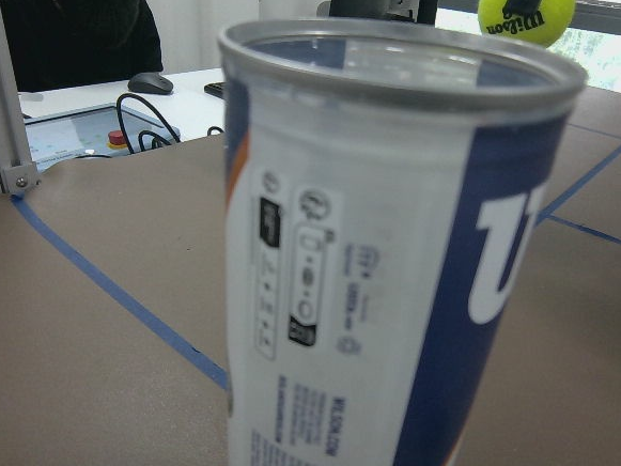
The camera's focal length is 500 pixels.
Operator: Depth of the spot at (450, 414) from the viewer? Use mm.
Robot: 120
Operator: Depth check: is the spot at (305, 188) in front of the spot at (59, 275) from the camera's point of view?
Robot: Yes.
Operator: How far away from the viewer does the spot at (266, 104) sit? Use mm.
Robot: 89
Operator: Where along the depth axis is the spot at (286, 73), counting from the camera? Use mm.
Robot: 83
